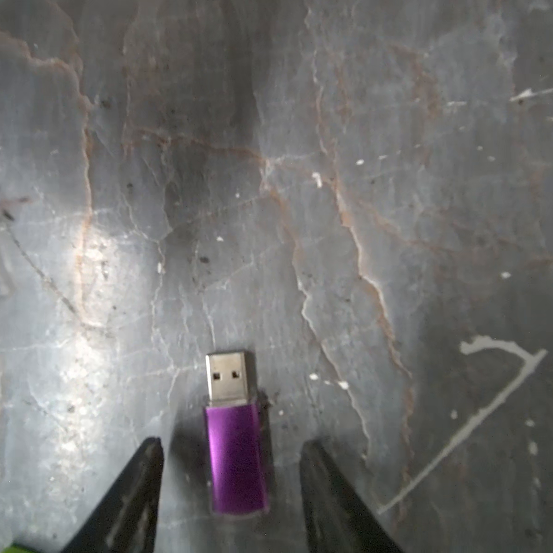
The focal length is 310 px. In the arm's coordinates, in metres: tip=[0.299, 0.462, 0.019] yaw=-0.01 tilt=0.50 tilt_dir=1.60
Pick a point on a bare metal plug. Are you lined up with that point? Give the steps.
Bare metal plug: pixel (229, 379)
Going straight down, the gripper lands at: (237, 454)
Gap right in the picture ≈ -0.003 m
Gap up in the picture ≈ 0.021 m
Picture right, in the arm's axes = (cos(yaw), sin(yaw)) = (cos(-0.01), sin(-0.01)) = (1.000, -0.010)
Picture up, in the arm's axes = (-sin(yaw), cos(yaw)) = (0.010, 1.000)
Move = gap right · picture right + gap up · picture up = -0.003 · (1.000, -0.010) + 0.021 · (0.010, 1.000) = (-0.003, 0.021) m
Goal = tip + move = (0.299, 0.462) + (-0.003, 0.021) = (0.296, 0.483) m
Distance to move = √((-0.003)² + 0.021²) = 0.021 m
Lined up (within 0.02 m)? 0.021 ≥ 0.02, so no
